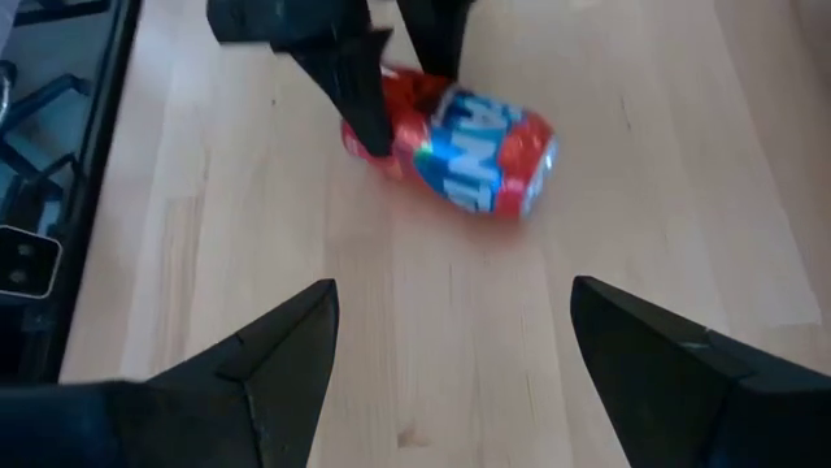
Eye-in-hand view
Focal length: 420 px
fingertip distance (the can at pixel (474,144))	144 millimetres.
